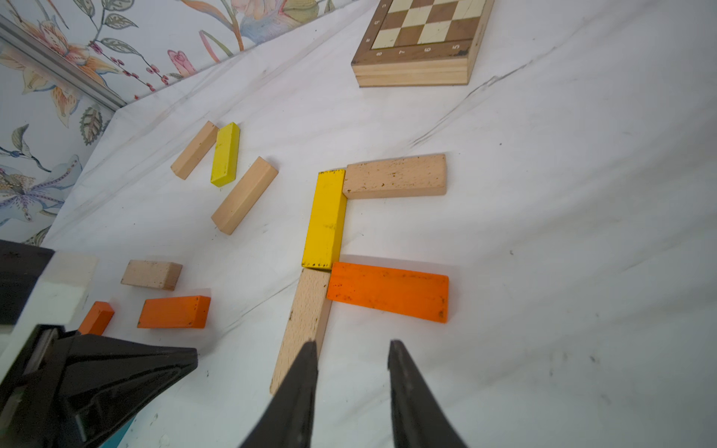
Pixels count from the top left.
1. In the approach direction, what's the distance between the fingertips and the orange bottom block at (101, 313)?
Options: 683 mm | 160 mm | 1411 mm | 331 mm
160 mm
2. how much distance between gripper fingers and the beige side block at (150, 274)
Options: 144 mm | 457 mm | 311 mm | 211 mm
311 mm
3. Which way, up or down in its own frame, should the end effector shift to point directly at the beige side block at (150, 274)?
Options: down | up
down
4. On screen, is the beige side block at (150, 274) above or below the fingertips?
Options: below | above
above
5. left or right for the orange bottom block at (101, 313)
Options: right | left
left
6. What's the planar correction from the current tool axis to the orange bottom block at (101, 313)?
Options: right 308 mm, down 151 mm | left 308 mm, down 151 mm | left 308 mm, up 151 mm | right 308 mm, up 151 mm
left 308 mm, down 151 mm
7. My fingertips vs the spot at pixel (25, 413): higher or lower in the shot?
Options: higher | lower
higher
